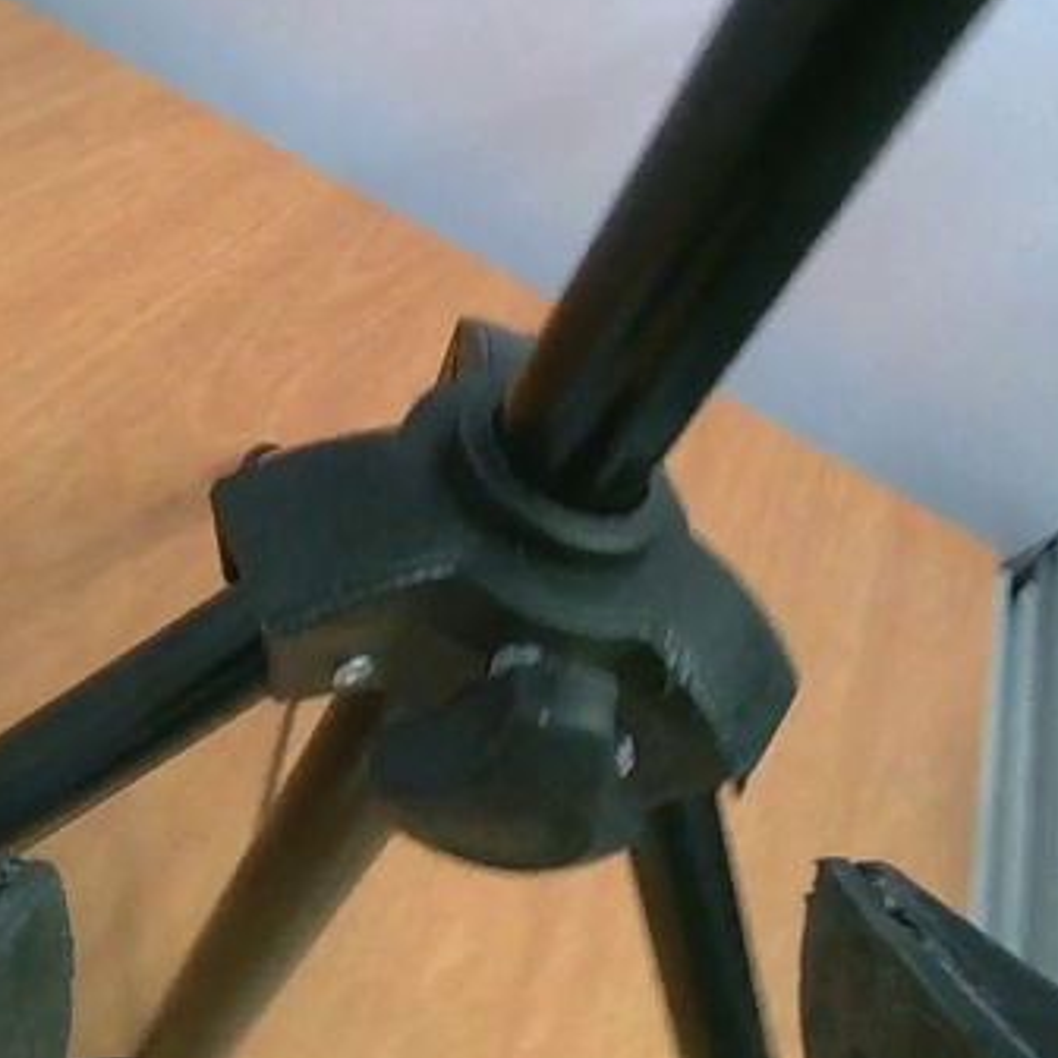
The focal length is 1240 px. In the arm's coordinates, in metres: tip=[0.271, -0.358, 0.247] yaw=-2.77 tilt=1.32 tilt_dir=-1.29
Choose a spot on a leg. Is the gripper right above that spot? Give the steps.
Leg: at (322, 836)
Where the gripper would land: below the picture
Offset right in the picture ≈ 0.005 m
Offset up in the picture ≈ 0.055 m
Picture right, in the arm's axes = (cos(yaw), sin(yaw)) = (cos(-2.77), sin(-2.77)) = (-0.932, -0.363)
Picture up, in the arm's axes = (-sin(yaw), cos(yaw)) = (0.363, -0.932)
Move = offset right × picture right + offset up × picture up = 0.005 × (-0.932, -0.363) + 0.055 × (0.363, -0.932) = (0.015, -0.053) m
New position = tip + move = (0.271, -0.358) + (0.015, -0.053) = (0.286, -0.411) m
Distance to move = √(0.015² + (-0.053)²) = 0.055 m
Lined up (within 0.02 m)? 0.055 ≥ 0.02, so no
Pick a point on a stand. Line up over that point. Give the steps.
Stand: at (552, 678)
Where the gripper would land: below the picture
Offset right in the picture ≈ 0.010 m
Offset up in the picture ≈ 0.025 m
Picture right, in the arm's axes = (cos(yaw), sin(yaw)) = (cos(-2.77), sin(-2.77)) = (-0.932, -0.363)
Picture up, in the arm's axes = (-sin(yaw), cos(yaw)) = (0.363, -0.932)
Move = offset right × picture right + offset up × picture up = 0.010 × (-0.932, -0.363) + 0.025 × (0.363, -0.932) = (0.000, -0.027) m
New position = tip + move = (0.271, -0.358) + (0.000, -0.027) = (0.271, -0.385) m
Distance to move = √(0.000² + (-0.027)²) = 0.027 m
Lined up to begin with (within 0.02 m)? 0.027 ≥ 0.02, so no
